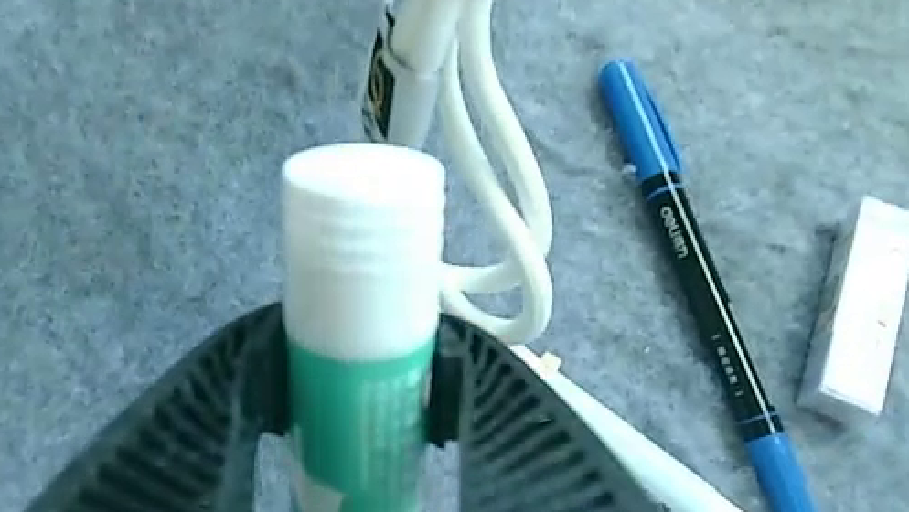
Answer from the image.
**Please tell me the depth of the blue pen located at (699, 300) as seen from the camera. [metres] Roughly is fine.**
0.22 metres.

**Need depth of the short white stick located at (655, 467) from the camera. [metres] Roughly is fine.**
0.20 metres.

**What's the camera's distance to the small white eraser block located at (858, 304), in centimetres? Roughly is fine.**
21 centimetres.

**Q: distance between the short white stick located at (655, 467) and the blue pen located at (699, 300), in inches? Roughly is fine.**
2 inches.

